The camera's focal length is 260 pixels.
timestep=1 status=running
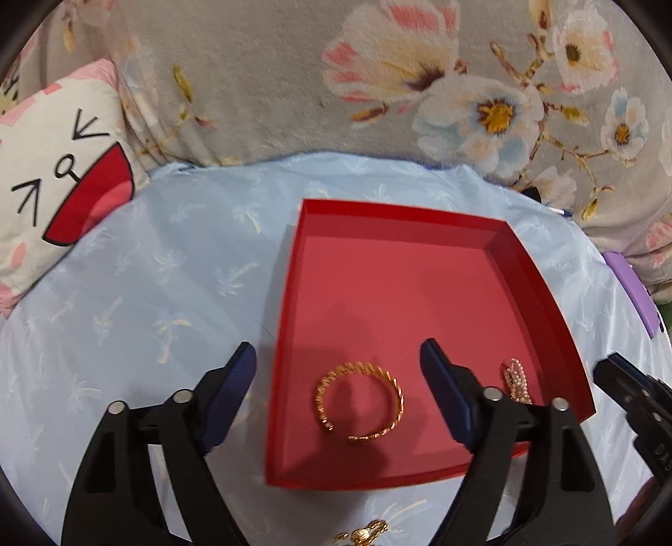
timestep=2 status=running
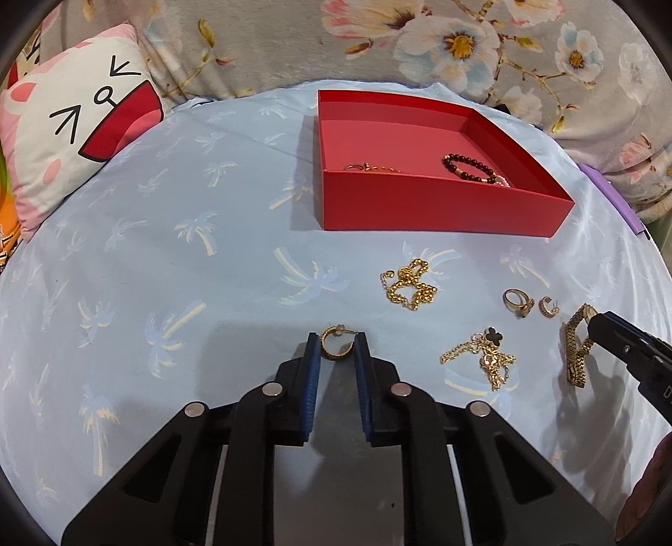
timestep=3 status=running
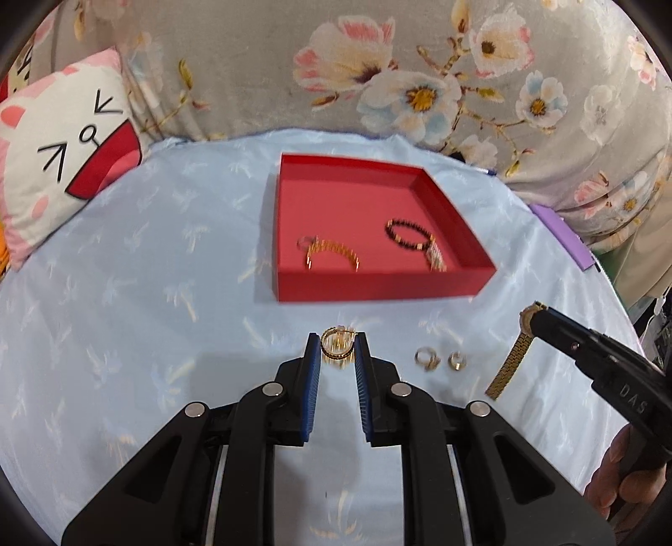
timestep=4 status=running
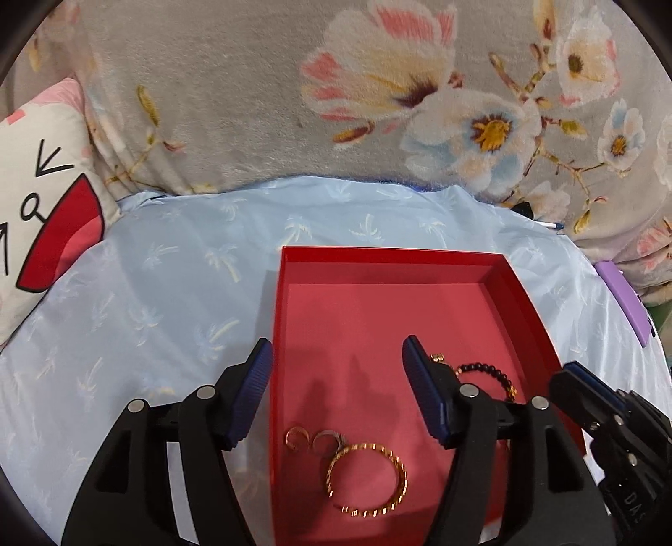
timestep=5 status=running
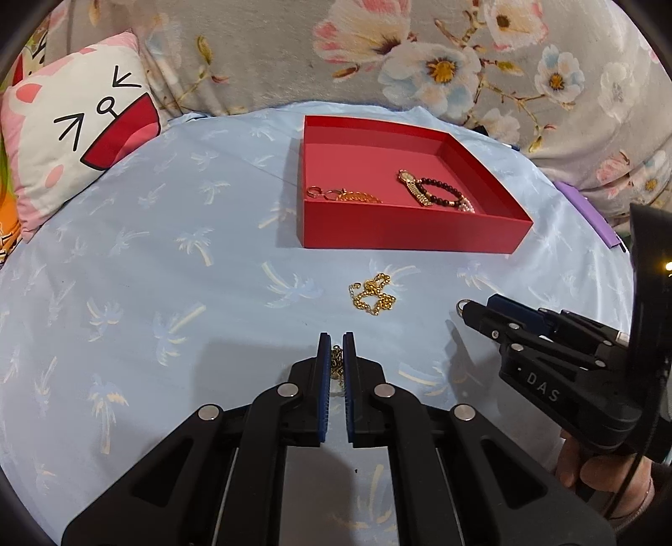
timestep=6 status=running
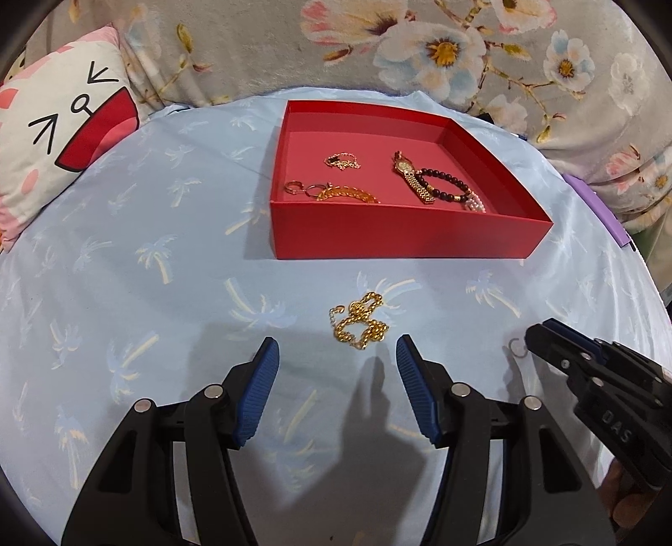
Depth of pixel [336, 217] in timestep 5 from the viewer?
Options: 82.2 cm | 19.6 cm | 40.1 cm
19.6 cm
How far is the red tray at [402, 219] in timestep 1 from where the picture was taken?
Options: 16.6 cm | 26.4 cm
26.4 cm
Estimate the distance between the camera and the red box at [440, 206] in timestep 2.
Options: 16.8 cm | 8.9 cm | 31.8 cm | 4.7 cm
16.8 cm
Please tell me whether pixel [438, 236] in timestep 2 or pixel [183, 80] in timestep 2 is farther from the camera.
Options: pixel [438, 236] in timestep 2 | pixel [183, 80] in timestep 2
pixel [183, 80] in timestep 2
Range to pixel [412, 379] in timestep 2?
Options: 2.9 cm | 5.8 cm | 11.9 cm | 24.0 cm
11.9 cm
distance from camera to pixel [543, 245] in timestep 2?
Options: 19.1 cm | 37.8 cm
19.1 cm
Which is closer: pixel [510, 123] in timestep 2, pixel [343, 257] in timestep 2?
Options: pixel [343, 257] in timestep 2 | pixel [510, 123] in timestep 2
pixel [343, 257] in timestep 2
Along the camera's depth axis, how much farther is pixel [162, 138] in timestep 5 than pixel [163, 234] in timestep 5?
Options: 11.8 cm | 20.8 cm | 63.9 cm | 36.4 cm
11.8 cm
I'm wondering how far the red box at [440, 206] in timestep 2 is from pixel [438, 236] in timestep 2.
2.6 cm
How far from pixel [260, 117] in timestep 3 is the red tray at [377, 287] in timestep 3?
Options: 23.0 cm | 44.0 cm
44.0 cm
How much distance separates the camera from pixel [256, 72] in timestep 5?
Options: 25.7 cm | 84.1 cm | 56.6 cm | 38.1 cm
38.1 cm
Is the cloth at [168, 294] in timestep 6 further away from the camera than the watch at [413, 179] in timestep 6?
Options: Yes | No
No
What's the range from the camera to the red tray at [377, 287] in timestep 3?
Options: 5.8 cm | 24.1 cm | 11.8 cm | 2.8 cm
24.1 cm
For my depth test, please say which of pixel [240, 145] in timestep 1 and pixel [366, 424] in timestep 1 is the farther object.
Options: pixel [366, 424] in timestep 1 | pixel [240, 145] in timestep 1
pixel [240, 145] in timestep 1
